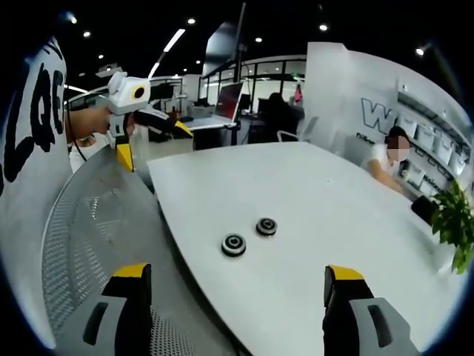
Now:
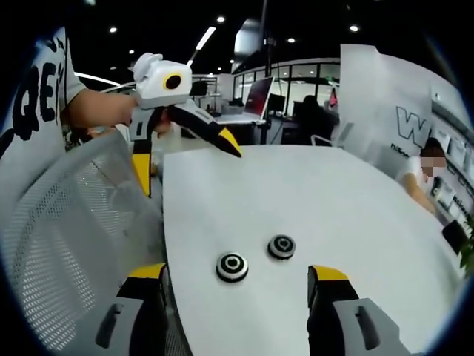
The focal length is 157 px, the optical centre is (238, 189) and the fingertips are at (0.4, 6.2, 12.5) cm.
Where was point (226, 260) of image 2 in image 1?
[229, 240]
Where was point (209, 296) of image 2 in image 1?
[220, 269]
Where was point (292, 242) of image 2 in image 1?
[274, 223]
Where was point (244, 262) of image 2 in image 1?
[243, 240]
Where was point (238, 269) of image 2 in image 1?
[239, 246]
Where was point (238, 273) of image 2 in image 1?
[239, 249]
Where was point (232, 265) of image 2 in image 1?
[234, 243]
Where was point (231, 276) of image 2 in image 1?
[234, 251]
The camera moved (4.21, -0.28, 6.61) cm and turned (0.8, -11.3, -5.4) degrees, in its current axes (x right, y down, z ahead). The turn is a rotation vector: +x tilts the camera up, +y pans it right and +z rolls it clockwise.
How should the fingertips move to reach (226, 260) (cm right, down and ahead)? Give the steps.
In image 1: (229, 240)
Lens distortion: small
Without the rotation = (229, 240) rotated by (-0.8, 11.3, 5.4) degrees = (255, 243)
Parallax in x = 255 - 226 = 29 px
Pixels from centre = 255 - 238 = 17 px
Depth = (focal length × move right - pixels from centre × move ahead) / parallax = (157 × 4.21 - 17 × 6.61) / 29 = (660.97 - 112.37) / 29 = 548.6 / 29 = 18.9 cm
Right of the camera ≈ -1.5 cm
Down from the camera ≈ 9.2 cm
From the fingertips = (right, down, depth) - fingertips = (-1.5, 9.2, 18.9) - (0.4, 6.2, 12.5) = (-1.9, 3.0, 6.4) cm
Would the fingertips close on that exact spot? no
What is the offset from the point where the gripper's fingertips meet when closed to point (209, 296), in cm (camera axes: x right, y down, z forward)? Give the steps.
In image 1: (220, 269)
Lens distortion: too large to triangulate
Depth by eye ≈ 16.3 cm
Right of the camera ≈ -3.7 cm
Down from the camera ≈ 13.5 cm
From the fingertips = (right, down, depth) - fingertips = (-3.7, 13.5, 16.3) - (0.4, 6.2, 12.5) = (-4.1, 7.3, 3.8) cm
Would the fingertips close on that exact spot? no
